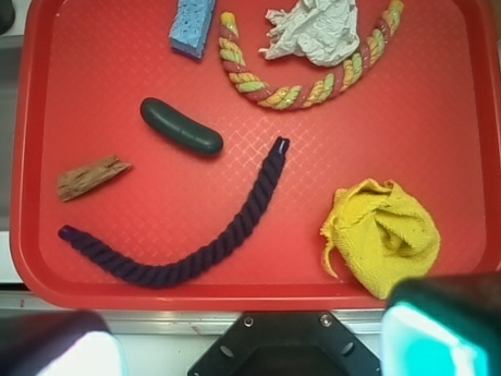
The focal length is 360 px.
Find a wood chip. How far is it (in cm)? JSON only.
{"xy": [94, 178], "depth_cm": 29.2}
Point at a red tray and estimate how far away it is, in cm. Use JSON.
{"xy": [469, 104], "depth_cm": 31.7}
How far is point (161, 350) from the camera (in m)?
0.296
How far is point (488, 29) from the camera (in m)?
0.318
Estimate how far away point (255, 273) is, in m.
0.297
